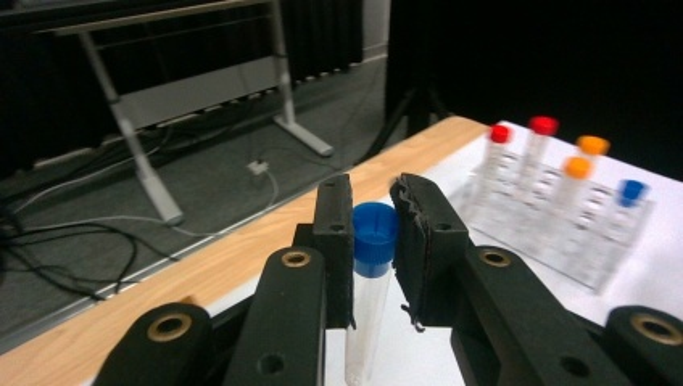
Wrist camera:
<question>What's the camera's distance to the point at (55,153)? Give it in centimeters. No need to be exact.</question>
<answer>171 cm</answer>
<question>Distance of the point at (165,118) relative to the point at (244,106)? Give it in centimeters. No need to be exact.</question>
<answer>70 cm</answer>
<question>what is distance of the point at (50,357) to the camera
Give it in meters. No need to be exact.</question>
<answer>0.33 m</answer>
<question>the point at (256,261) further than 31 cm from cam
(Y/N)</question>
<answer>Y</answer>
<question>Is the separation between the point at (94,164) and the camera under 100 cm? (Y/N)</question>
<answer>N</answer>
